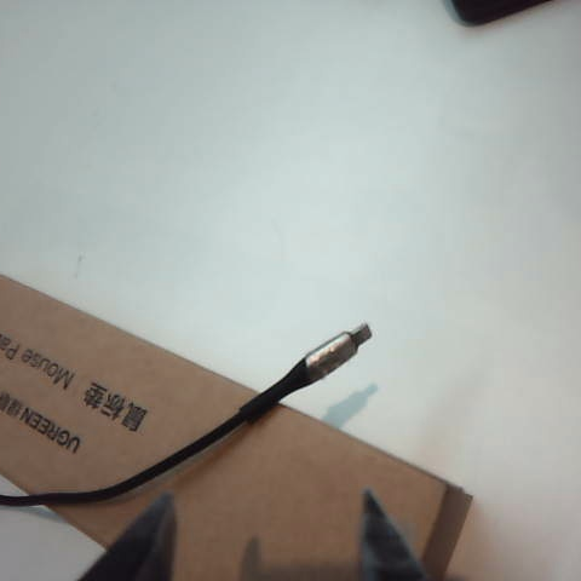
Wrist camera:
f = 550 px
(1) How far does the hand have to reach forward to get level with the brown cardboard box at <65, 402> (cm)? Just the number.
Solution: 9.5
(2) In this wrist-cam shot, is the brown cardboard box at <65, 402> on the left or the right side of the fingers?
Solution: left
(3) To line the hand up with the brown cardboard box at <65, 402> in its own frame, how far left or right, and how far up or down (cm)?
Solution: left by 8.7 / down by 5.7
